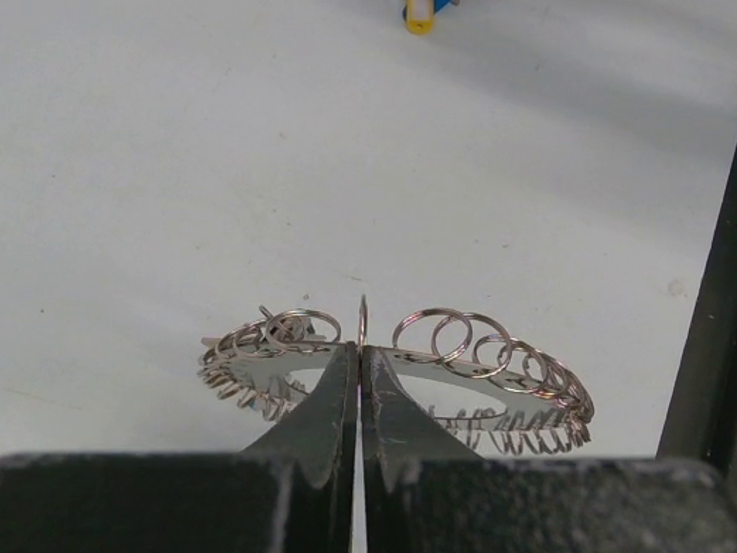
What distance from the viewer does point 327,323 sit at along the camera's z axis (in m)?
0.372

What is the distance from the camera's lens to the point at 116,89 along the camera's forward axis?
0.443 meters

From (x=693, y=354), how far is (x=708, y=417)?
0.042 m

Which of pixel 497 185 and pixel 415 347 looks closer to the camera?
pixel 415 347

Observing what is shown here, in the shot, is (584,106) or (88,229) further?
(584,106)

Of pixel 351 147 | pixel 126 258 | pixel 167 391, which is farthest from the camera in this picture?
pixel 351 147

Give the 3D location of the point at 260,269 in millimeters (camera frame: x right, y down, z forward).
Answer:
(-75, -5, 387)

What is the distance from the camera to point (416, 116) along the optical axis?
1.423 feet

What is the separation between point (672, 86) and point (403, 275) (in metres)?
0.274

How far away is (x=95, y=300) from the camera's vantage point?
14.88 inches

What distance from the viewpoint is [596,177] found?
41.5cm

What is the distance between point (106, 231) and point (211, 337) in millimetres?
115

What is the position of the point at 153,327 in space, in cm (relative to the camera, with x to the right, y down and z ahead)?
(-14.5, 3.4, 37.1)

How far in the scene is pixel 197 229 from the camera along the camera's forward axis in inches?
15.66

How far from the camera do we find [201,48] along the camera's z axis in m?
0.457

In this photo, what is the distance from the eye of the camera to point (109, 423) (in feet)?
1.141

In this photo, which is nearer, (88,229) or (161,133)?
(88,229)

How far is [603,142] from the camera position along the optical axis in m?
0.426

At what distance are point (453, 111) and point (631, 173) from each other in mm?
143

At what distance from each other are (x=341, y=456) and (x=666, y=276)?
14.75 inches

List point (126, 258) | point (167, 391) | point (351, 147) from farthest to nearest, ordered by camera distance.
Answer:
point (351, 147), point (126, 258), point (167, 391)

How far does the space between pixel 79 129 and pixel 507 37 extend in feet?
1.152

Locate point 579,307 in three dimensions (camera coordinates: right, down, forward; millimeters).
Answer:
(144, 21, 378)
